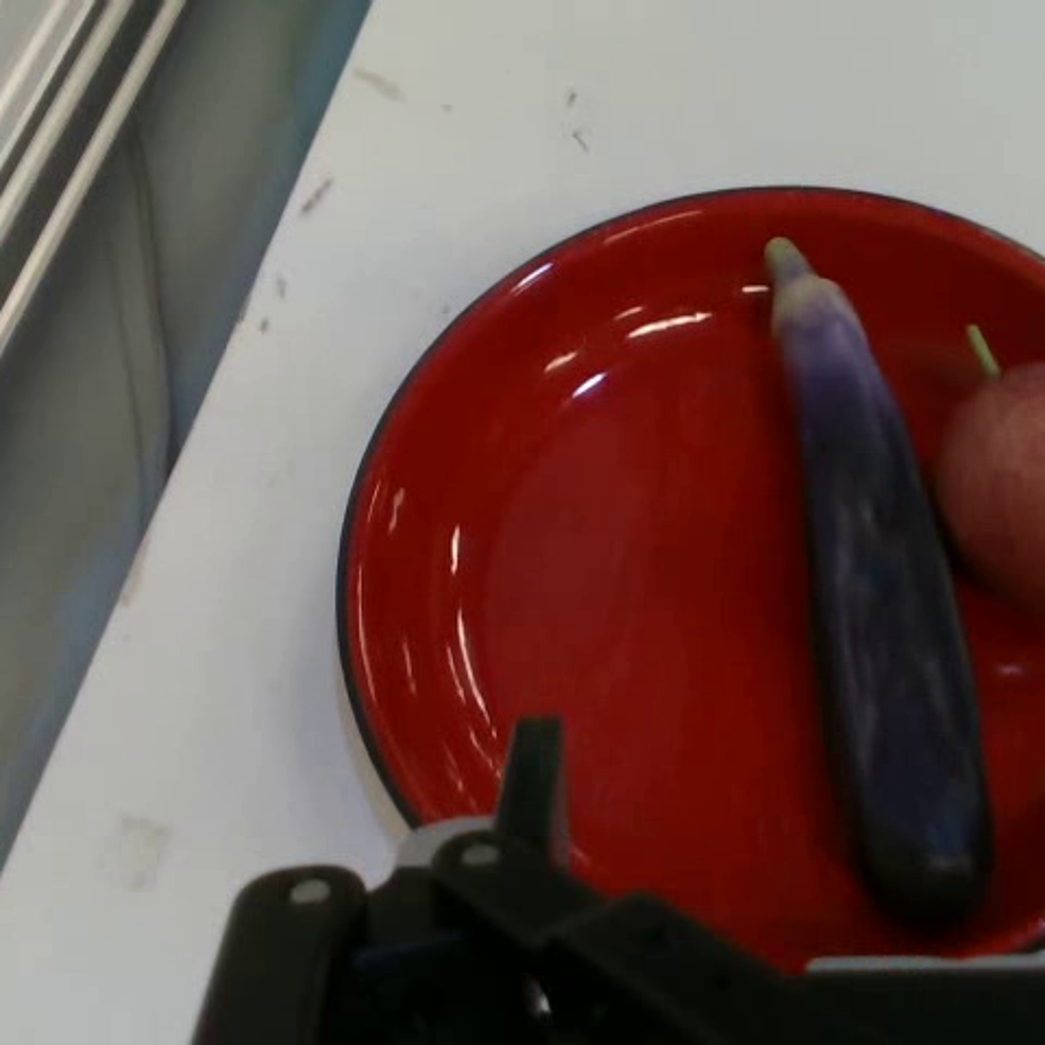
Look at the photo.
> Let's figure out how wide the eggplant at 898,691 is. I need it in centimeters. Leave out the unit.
3.7
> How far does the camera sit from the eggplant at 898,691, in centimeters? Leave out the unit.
33.5
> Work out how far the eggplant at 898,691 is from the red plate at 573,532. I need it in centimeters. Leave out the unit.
12.0
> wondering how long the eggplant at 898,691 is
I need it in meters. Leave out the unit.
0.182
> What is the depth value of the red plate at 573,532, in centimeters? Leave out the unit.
41.0
